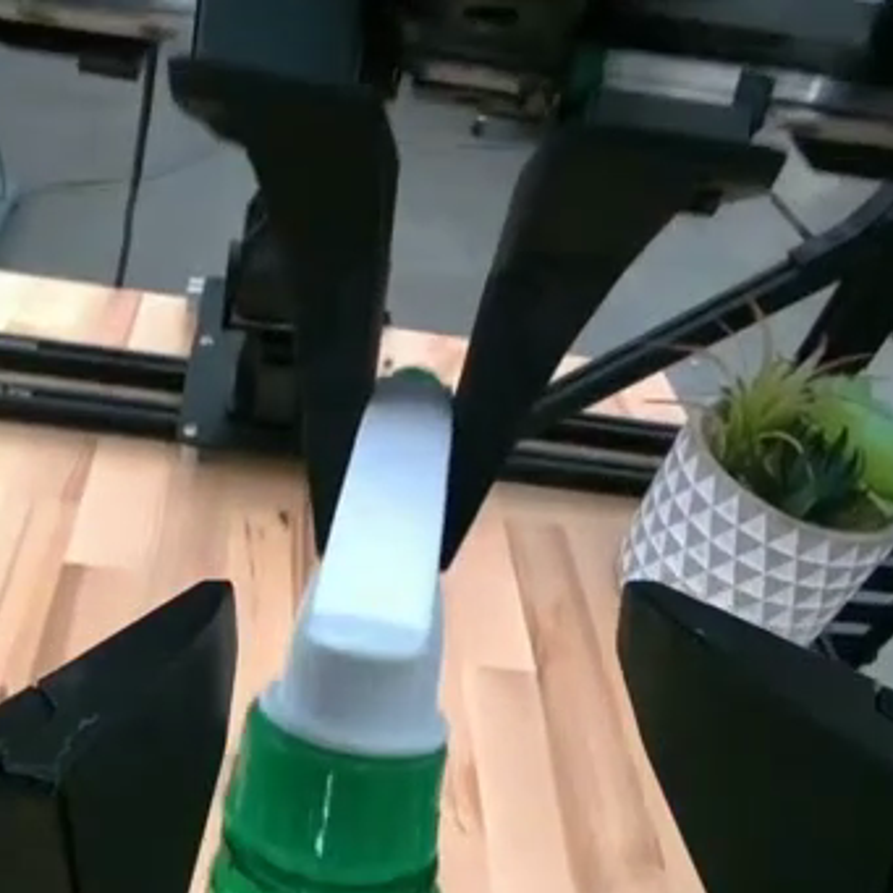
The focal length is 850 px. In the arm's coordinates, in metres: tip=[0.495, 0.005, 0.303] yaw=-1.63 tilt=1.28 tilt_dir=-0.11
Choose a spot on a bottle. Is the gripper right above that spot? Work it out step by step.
Bottle: at (326, 868)
Spot straight below the gripper: (436, 626)
Error right in the picture ~ -0.010 m
Error up in the picture ~ -0.023 m
Picture right, in the arm's axes = (cos(yaw), sin(yaw)) = (cos(-1.63), sin(-1.63)) = (-0.059, -0.998)
Picture up, in the arm's axes = (-sin(yaw), cos(yaw)) = (0.998, -0.059)
Move = error right * picture right + error up * picture up = -0.010 * (-0.059, -0.998) + (-0.023) * (0.998, -0.059) = (-0.022, 0.011) m
Target = tip + move = (0.495, 0.005) + (-0.022, 0.011) = (0.473, 0.016) m
Distance to move = sqrt((-0.022)**2 + 0.011**2) = 0.025 m
Lined up (within 0.02 m)? 0.025 >= 0.02, so no
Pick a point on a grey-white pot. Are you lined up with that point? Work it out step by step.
Grey-white pot: at (773, 566)
Spot straight below the gripper: (436, 626)
Error right in the picture ~ 0.254 m
Error up in the picture ~ 0.264 m
Picture right, in the arm's axes = (cos(yaw), sin(yaw)) = (cos(-1.63), sin(-1.63)) = (-0.059, -0.998)
Picture up, in the arm's axes = (-sin(yaw), cos(yaw)) = (0.998, -0.059)
Move = error right * picture right + error up * picture up = 0.254 * (-0.059, -0.998) + 0.264 * (0.998, -0.059) = (0.248, -0.269) m
Target = tip + move = (0.495, 0.005) + (0.248, -0.269) = (0.743, -0.264) m
Distance to move = sqrt(0.248**2 + (-0.269)**2) = 0.366 m
Lined up (within 0.02 m)? 0.366 >= 0.02, so no
